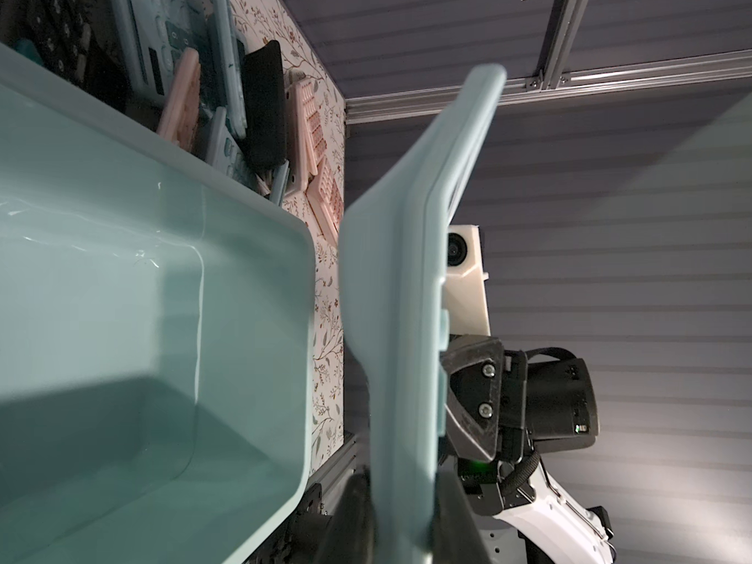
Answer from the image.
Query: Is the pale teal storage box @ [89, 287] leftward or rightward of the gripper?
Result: Left.
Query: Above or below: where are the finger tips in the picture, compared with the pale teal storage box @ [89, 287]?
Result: Below.
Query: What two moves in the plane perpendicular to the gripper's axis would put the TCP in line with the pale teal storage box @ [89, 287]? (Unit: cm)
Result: 22.4 centimeters left, 3.9 centimeters down.
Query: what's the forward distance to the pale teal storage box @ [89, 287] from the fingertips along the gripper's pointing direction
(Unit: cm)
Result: 17.9 centimeters.
